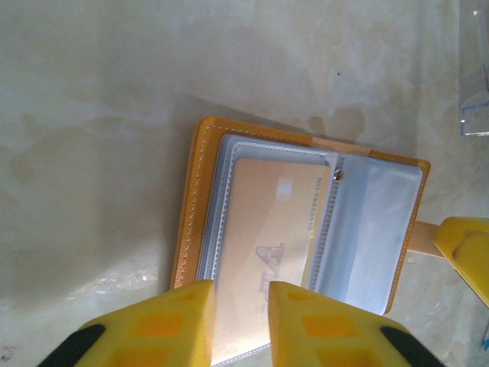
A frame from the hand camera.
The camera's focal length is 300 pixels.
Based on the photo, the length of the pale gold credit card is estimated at 8.6 centimeters.
